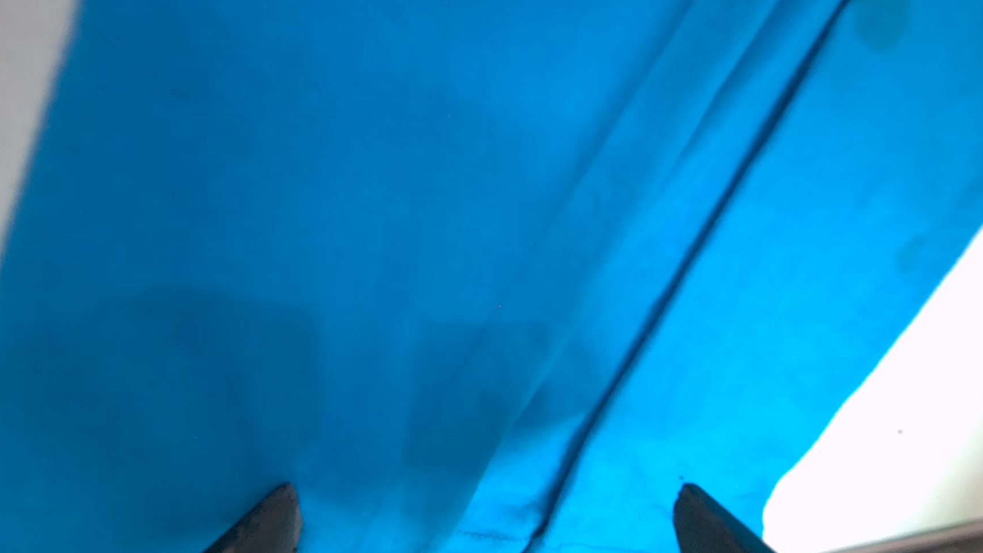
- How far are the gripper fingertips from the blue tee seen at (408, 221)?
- Approx. 68 mm
